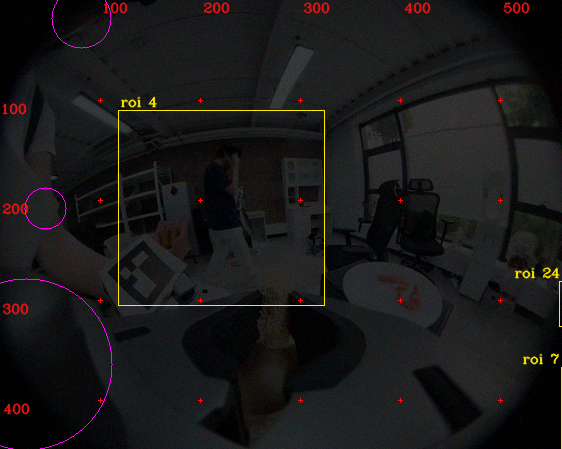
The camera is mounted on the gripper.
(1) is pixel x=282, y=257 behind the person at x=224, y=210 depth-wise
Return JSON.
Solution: {"estimate": true}
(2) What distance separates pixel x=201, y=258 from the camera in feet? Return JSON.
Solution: {"estimate_ft": 8}
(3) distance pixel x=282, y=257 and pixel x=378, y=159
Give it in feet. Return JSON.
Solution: {"estimate_ft": 9}
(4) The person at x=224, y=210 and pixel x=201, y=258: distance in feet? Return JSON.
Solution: {"estimate_ft": 6}
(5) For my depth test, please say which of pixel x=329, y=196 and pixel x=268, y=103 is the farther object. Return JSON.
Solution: {"estimate": "pixel x=329, y=196"}
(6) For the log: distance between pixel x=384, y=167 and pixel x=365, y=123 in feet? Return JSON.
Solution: {"estimate_ft": 3}
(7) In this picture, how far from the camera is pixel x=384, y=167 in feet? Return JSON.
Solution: {"estimate_ft": 7}
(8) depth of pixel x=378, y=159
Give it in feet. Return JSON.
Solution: {"estimate_ft": 7}
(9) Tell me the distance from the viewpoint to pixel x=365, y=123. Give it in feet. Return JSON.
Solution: {"estimate_ft": 7}
